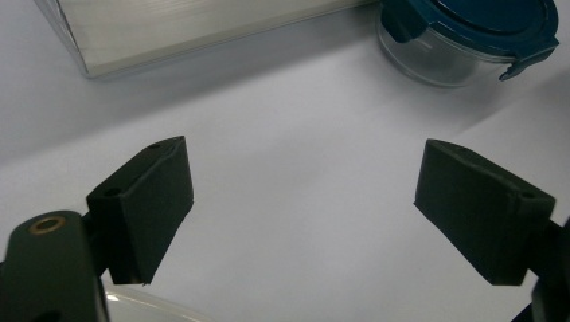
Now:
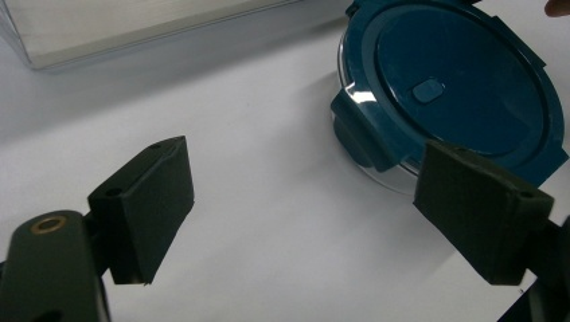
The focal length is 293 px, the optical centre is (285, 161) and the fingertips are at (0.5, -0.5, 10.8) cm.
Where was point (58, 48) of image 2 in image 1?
[111, 60]
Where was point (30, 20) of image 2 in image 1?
[88, 36]
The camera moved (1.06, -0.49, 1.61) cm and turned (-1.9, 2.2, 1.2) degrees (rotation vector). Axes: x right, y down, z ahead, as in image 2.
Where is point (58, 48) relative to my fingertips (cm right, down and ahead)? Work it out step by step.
Match in image 1: (111, 60)
Lens distortion: small
Corrected for the turn = (111, 60) rotated by (1.9, -2.2, -1.2) degrees = (91, 50)
Disparity in x = 91 − 58 = 33 px
Pixels from centre = 91 − 285 = -194 px
Depth = (focal length × move right − pixels from centre × move ahead) ÷ disparity = (293 × 1.06 − (-194) × 1.61) ÷ 33 = (310.58 − (-312.34)) ÷ 33 = 622.92 ÷ 33 = 18.9 cm
Right of the camera ≈ -14.8 cm
Down from the camera ≈ -7.4 cm
Offset = (right, down, depth) − fingertips = (-14.8, -7.4, 18.9) − (0.5, -0.5, 10.8) = (-15.3, -6.9, 8.1) cm
Would the fingertips close on that exact spot? no
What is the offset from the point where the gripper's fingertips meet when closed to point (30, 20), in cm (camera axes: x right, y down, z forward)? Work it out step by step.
Match in image 1: (88, 36)
Lens distortion: small
Corrected for the turn = (88, 36) rotated by (1.9, -2.2, -1.2) degrees = (65, 25)
Disparity in x = 65 − 30 = 35 px
Pixels from centre = 65 − 285 = -220 px
Depth = (focal length × move right − pixels from centre × move ahead) ÷ disparity = (293 × 1.06 − (-220) × 1.61) ÷ 35 = (310.58 − (-354.2)) ÷ 35 = 664.78 ÷ 35 = 19.0 cm
Right of the camera ≈ -16.7 cm
Down from the camera ≈ -9.2 cm
Offset = (right, down, depth) − fingertips = (-16.7, -9.2, 19.0) − (0.5, -0.5, 10.8) = (-17.2, -8.7, 8.2) cm
Would the fingertips close on that exact spot? no
